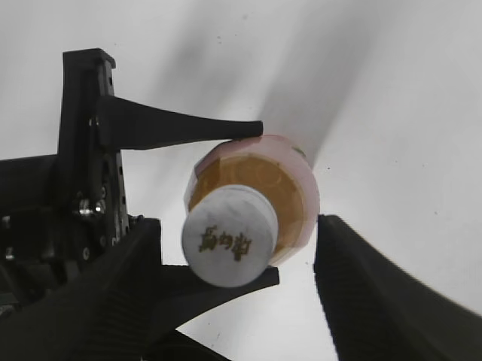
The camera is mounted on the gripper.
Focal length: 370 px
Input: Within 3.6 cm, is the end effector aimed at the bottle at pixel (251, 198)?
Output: Yes.
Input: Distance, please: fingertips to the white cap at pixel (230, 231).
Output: My estimate: 0.3 in.
